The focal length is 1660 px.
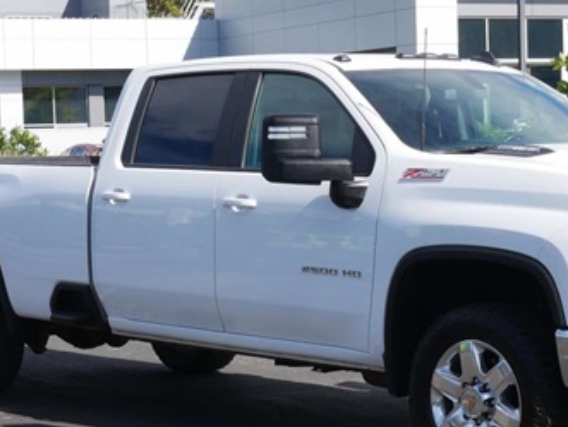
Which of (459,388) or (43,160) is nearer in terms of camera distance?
(459,388)

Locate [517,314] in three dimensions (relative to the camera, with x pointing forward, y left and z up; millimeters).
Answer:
(7555, -1067, -463)

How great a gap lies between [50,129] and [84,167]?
52.5 m

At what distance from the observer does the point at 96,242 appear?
31.2 feet

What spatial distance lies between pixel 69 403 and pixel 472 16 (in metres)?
38.7

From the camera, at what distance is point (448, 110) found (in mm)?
8438

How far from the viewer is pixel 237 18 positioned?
192ft

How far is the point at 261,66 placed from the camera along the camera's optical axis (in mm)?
9022

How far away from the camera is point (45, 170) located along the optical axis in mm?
10010

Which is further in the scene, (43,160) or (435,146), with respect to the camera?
(43,160)

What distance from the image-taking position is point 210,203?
8.84 m

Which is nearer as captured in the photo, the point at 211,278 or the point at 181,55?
the point at 211,278

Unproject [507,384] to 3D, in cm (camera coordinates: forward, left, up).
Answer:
(749, -101, -78)

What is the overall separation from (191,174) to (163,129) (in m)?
0.47

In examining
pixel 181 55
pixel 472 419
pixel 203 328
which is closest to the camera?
pixel 472 419

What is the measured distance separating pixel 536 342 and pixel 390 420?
8.03ft

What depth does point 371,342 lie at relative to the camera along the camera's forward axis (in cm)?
805

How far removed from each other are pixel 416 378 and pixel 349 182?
1.02 meters

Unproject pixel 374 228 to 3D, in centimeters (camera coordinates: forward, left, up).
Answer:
(800, -44, -7)

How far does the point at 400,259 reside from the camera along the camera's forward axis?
7.84m

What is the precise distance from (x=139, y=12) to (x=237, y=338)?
65349 millimetres

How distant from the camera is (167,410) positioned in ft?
33.7

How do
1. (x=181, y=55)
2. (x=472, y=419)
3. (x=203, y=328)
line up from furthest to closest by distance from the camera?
(x=181, y=55) > (x=203, y=328) > (x=472, y=419)
